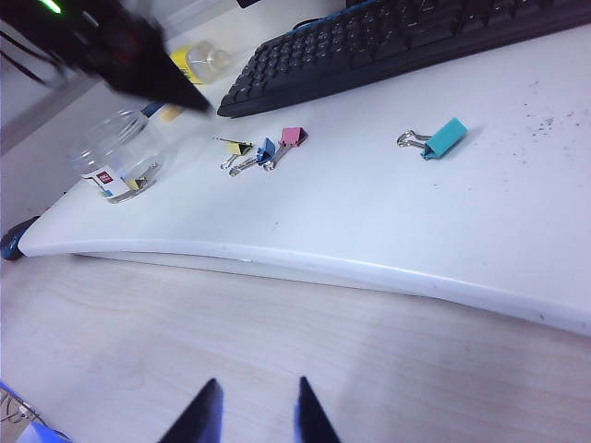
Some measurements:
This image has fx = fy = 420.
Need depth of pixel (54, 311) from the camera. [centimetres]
It's about 50.0 centimetres away.
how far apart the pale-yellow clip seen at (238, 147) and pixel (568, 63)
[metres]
Best guess: 0.278 metres.
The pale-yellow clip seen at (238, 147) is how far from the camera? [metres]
Around 0.417 metres.
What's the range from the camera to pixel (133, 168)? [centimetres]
I'd say 47.5 centimetres.
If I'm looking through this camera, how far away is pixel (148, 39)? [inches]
That's 13.0 inches.
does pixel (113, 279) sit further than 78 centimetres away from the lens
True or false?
false
